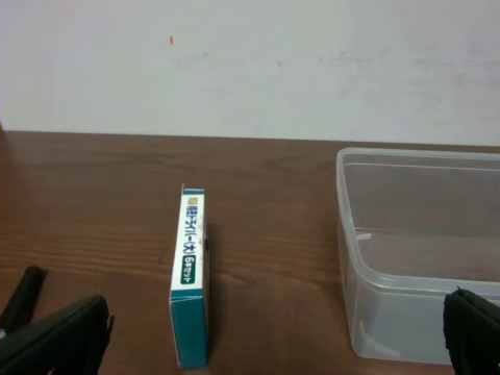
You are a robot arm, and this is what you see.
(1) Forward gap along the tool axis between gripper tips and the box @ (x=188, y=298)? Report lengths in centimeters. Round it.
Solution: 9 cm
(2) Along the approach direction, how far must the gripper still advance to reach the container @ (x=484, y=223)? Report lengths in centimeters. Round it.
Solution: 24 cm
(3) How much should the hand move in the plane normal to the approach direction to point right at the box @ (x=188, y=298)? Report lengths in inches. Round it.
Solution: 2 in to the left and 3 in down
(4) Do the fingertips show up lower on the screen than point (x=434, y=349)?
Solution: no
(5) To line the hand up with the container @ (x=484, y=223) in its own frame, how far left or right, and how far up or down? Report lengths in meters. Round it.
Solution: 0.23 m to the right and 0.12 m down
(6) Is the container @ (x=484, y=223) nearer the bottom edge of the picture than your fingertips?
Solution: no
